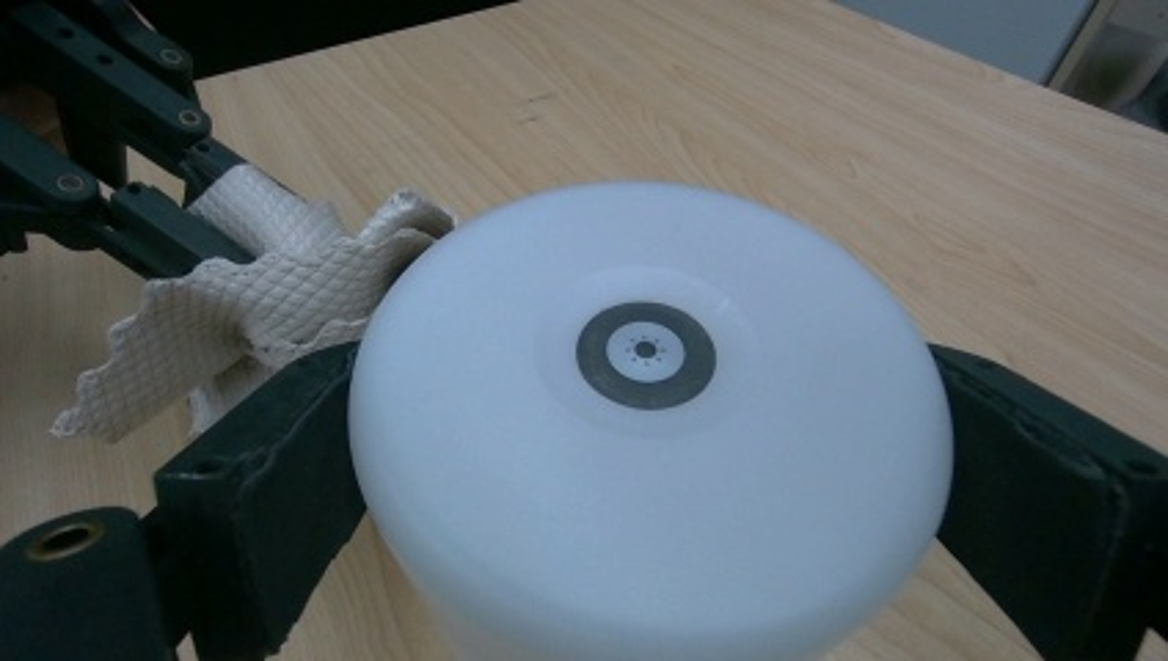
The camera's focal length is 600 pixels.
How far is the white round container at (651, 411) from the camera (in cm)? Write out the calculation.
Real span ≈ 7.2 cm
Edges: (351, 421), (949, 421)
Span in the image = 949 - 351 = 598 px
Distance from the camera = focal length · real span / span in the image = 600 · 7.2 / 598 = 7.2 cm
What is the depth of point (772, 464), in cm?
6.5
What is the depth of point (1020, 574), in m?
0.07
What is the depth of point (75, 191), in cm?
13.2
